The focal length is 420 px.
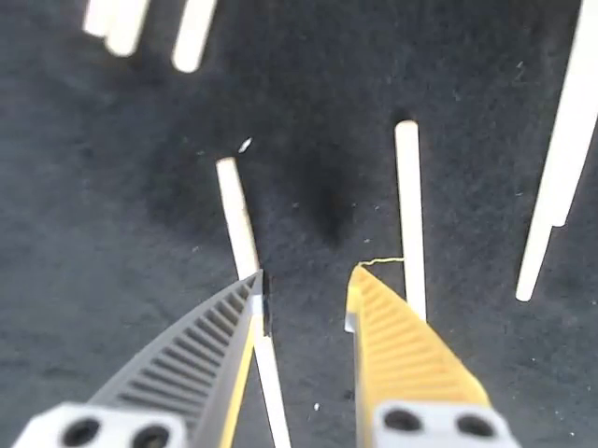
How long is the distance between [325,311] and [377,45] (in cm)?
8.6

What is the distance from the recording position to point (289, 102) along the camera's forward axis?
11.5 cm

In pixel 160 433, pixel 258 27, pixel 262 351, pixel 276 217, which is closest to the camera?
pixel 160 433

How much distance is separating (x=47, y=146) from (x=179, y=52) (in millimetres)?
43

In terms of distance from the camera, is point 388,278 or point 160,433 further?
point 388,278

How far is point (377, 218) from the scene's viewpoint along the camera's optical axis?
134mm

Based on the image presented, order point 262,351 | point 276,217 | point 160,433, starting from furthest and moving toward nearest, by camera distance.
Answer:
1. point 262,351
2. point 276,217
3. point 160,433

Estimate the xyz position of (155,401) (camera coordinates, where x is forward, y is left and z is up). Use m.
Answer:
(0.079, 0.025, -0.034)

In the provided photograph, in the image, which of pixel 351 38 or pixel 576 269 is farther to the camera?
pixel 576 269

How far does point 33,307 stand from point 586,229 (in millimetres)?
183

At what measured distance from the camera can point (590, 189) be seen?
13.8 cm

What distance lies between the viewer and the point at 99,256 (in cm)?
12.8

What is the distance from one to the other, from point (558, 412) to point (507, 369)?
0.142ft

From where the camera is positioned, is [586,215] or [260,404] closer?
[586,215]

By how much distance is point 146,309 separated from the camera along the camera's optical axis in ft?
0.455

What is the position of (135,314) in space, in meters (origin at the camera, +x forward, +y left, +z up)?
(0.139, 0.050, -0.031)

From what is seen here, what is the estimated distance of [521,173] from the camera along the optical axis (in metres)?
0.133

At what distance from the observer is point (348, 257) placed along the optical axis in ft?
0.456

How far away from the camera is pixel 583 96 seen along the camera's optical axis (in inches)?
4.86

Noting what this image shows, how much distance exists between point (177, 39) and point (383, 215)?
0.077 m

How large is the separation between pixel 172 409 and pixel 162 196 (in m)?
0.063

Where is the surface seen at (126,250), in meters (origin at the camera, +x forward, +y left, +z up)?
(0.128, 0.049, -0.010)

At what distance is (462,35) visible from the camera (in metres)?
0.112
